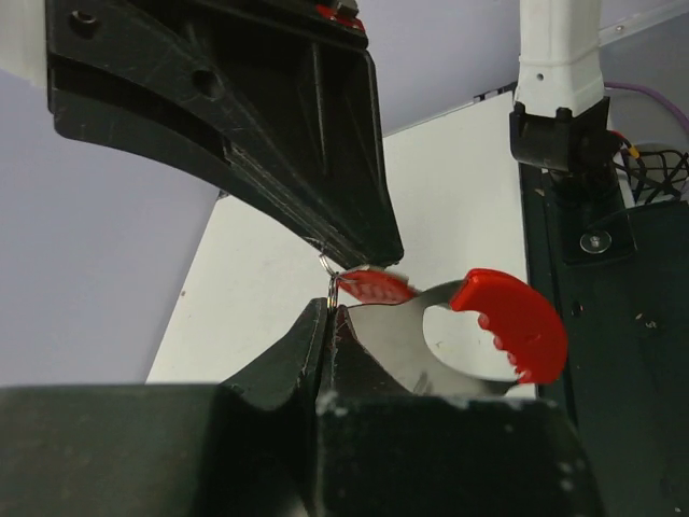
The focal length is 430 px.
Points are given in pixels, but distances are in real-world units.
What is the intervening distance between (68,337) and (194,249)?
32.7 cm

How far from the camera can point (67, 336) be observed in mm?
720

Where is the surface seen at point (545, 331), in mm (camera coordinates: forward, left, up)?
(156, -75, -25)

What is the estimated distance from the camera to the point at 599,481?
14.24 inches

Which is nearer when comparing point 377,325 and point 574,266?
point 377,325

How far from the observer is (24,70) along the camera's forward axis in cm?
13.8

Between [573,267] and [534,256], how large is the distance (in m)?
0.05

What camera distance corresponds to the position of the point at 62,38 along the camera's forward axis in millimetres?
114

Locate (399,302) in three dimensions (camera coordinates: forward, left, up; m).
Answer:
(0.157, -0.021, -0.014)

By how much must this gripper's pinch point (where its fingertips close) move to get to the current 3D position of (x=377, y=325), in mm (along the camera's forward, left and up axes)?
(15, -18, -7)

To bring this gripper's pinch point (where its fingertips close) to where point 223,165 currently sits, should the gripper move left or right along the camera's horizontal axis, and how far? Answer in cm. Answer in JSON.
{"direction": "left", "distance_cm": 3.8}

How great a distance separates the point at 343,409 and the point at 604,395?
1.473ft

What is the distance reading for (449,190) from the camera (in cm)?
63.3

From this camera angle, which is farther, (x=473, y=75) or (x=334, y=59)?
(x=473, y=75)

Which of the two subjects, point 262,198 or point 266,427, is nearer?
point 266,427

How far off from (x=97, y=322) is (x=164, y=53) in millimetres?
781

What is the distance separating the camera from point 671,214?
43.9 cm

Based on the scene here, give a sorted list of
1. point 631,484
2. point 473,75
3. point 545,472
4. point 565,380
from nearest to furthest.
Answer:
point 545,472, point 631,484, point 565,380, point 473,75

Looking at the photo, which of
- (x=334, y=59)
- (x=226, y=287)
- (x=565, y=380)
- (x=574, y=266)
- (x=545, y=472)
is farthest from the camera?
(x=226, y=287)

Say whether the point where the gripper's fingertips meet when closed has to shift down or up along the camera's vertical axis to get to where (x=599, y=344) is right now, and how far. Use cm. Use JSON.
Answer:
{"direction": "down", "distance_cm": 6.3}

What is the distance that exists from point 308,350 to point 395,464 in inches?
2.71

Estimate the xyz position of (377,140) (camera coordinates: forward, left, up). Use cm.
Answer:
(15.7, -1.3, 4.6)

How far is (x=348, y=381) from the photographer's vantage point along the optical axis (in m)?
0.08

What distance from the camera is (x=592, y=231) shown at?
468 millimetres

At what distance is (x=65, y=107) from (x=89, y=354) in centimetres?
73.9

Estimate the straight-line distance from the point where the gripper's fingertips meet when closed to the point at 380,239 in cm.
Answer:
3.2

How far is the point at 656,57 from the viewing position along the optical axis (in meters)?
0.55
